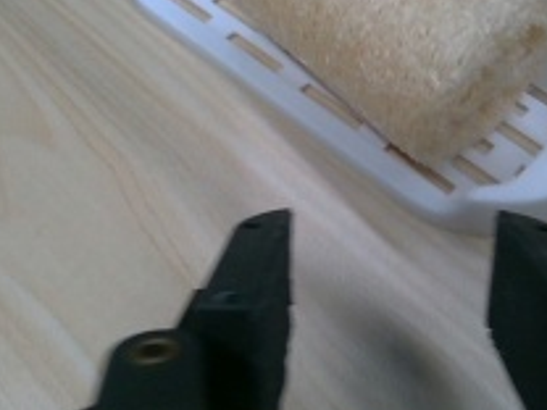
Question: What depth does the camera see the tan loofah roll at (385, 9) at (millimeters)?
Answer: 126

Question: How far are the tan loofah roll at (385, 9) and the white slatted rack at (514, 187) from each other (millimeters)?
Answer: 51

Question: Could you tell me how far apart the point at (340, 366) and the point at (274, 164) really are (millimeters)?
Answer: 58

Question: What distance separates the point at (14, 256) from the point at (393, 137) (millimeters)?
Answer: 98

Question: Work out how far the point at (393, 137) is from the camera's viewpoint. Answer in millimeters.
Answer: 138

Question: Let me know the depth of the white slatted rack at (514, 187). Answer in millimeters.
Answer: 129

